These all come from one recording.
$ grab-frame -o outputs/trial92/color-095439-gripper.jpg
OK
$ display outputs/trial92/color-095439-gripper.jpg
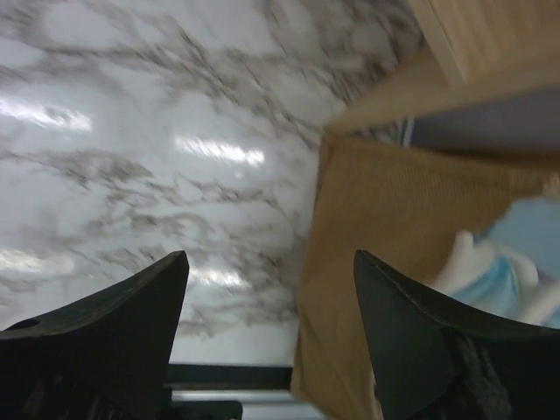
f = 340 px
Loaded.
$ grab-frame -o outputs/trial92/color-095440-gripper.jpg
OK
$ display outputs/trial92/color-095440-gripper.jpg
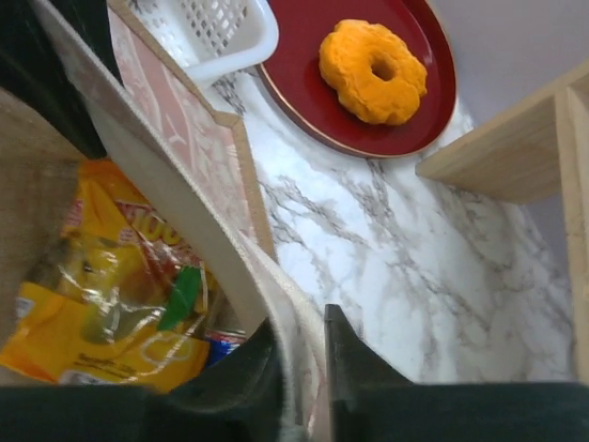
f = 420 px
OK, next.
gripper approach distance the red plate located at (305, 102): 37 cm
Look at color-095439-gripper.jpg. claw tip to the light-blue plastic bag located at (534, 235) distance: 16 cm
